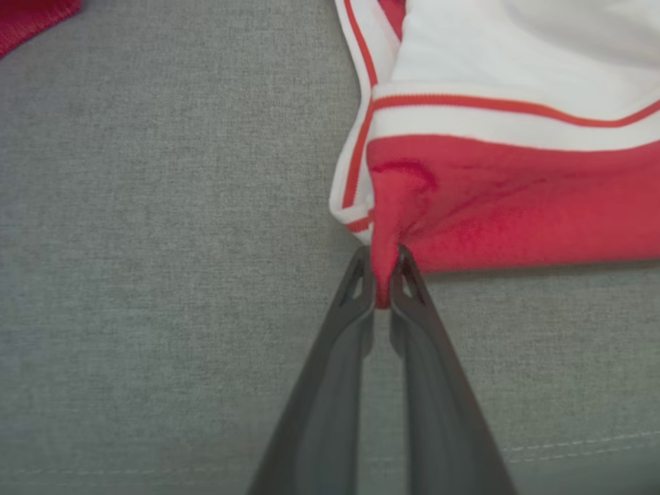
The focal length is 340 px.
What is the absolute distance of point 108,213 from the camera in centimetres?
14.4

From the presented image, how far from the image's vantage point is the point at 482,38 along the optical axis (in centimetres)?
13.0

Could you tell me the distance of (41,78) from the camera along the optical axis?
16.2cm

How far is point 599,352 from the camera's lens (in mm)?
124

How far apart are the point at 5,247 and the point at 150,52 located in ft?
0.34

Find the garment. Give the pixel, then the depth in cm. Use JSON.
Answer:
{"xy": [585, 200], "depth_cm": 12.1}

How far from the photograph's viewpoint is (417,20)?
0.424 ft

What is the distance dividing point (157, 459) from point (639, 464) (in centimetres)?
20.1

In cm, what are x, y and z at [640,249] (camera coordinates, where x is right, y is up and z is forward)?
(12.6, -0.1, 12.0)

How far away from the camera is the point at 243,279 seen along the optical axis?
0.14 metres

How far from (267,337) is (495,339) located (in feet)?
0.29

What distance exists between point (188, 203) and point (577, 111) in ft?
0.54

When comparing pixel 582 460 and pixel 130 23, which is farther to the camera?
pixel 130 23

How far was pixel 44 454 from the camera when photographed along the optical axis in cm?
13.8

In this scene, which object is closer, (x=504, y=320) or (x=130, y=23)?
(x=504, y=320)

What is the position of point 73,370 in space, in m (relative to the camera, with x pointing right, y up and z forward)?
(-0.097, -0.047, 0.137)

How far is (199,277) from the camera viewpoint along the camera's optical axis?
0.450ft
